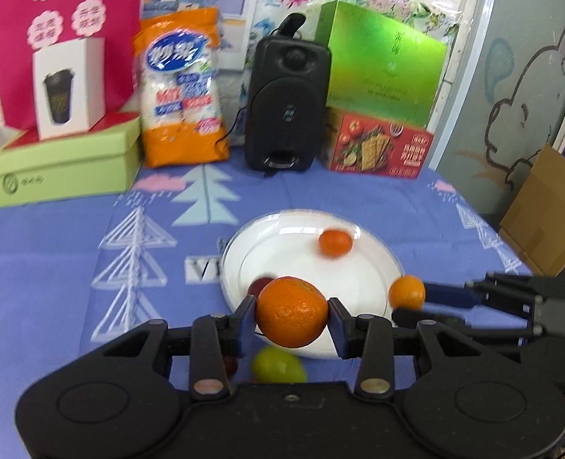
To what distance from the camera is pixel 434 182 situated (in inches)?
22.40

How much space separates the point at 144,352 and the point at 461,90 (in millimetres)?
789

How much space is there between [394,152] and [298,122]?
8.30 inches

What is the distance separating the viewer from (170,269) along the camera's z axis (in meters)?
0.284

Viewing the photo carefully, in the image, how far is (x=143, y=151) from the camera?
0.437 m

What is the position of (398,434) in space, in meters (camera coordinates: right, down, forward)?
(0.023, 0.041, 0.042)

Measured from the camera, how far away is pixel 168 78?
358 mm

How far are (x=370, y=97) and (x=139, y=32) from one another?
0.422 meters

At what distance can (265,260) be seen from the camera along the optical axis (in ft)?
1.040

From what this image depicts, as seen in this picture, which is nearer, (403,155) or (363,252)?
(363,252)

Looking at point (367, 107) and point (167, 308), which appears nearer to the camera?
point (167, 308)

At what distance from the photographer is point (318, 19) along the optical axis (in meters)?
0.417

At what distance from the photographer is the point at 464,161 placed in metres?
0.732

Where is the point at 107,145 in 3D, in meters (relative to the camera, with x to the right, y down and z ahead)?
(-0.235, -0.114, 0.315)

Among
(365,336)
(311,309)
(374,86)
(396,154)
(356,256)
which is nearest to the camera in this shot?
(365,336)

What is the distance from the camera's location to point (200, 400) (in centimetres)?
5.4

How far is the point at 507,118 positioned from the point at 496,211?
1.539 ft

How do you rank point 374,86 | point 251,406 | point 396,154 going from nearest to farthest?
point 251,406, point 374,86, point 396,154

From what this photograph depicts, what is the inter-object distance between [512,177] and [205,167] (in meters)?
1.162

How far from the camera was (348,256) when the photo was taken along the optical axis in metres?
0.343

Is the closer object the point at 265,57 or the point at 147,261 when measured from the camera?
the point at 147,261

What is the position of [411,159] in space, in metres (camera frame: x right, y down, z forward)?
(0.265, -0.145, 0.526)

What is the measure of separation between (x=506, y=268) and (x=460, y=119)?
18.11 inches
